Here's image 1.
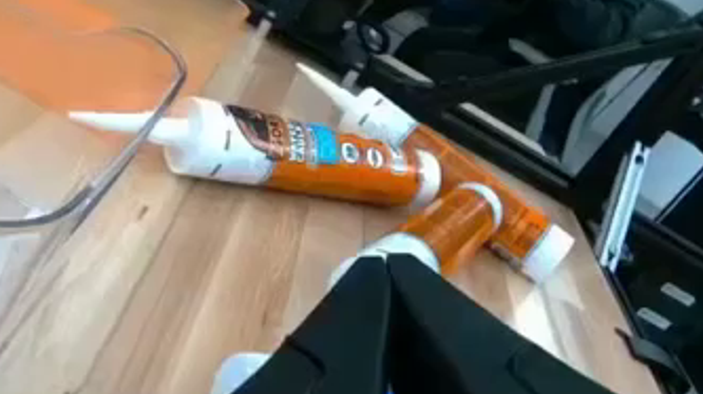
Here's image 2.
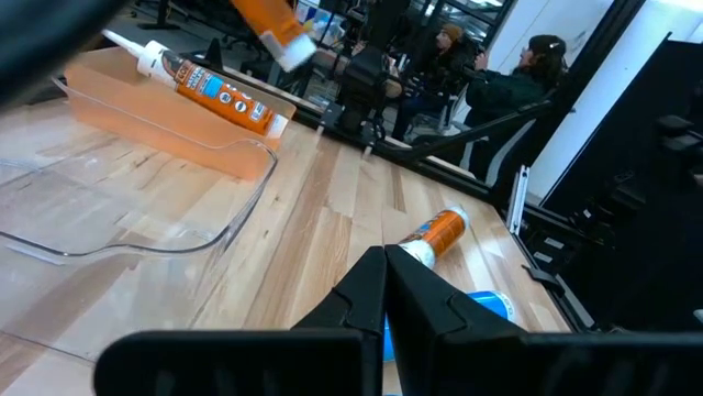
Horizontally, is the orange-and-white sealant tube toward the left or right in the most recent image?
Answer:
left
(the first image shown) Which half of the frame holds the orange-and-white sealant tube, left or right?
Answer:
left
